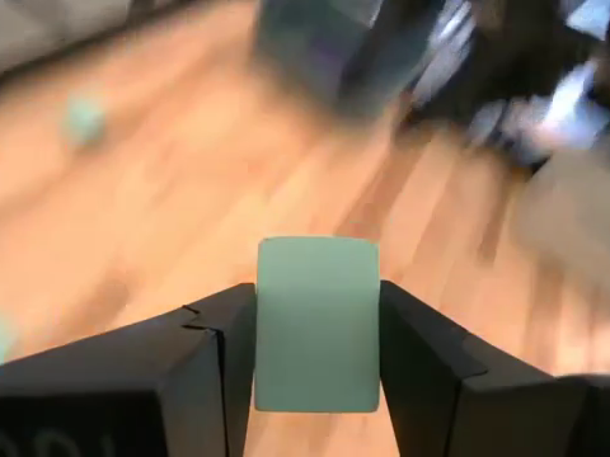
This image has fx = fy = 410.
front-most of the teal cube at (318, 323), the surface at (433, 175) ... The teal cube at (318, 323).
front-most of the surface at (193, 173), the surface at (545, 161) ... The surface at (193, 173).
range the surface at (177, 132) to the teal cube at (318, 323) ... 35.4 cm.
